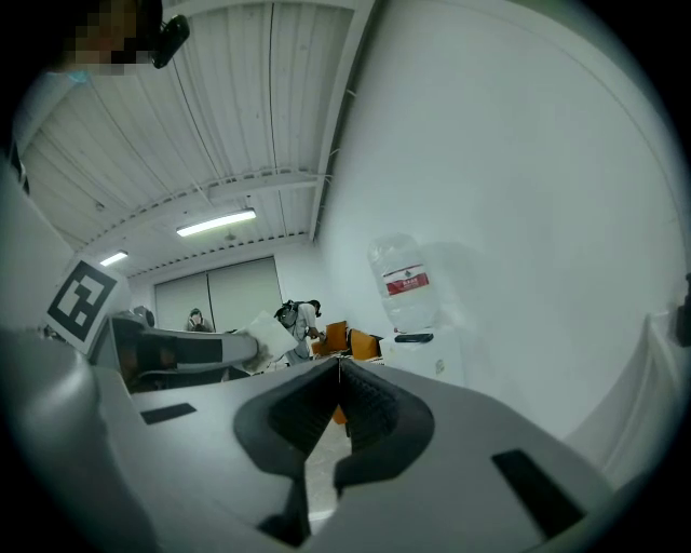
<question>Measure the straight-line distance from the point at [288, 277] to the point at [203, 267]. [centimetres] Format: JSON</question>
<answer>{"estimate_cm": 205.8}</answer>
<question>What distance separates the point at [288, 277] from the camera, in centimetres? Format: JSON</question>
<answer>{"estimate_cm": 340.6}</answer>
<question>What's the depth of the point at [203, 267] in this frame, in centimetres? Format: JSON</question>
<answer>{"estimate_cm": 305.5}</answer>
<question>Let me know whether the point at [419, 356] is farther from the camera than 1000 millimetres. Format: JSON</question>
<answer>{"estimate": false}</answer>
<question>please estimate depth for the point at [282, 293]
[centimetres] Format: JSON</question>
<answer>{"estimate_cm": 332.1}</answer>
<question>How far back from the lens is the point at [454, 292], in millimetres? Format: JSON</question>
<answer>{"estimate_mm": 687}</answer>
